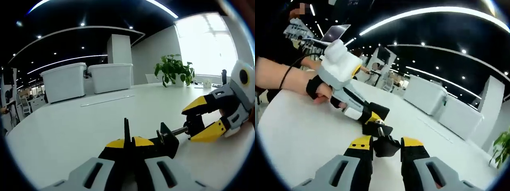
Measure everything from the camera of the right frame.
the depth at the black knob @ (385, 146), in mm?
97mm
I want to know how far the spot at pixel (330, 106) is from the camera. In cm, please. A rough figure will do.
18cm
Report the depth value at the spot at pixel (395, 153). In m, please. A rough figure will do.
0.14m
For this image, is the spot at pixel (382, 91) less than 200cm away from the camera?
yes
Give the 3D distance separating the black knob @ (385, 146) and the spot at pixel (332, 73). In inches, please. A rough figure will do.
5in
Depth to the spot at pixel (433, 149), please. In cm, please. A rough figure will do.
19cm
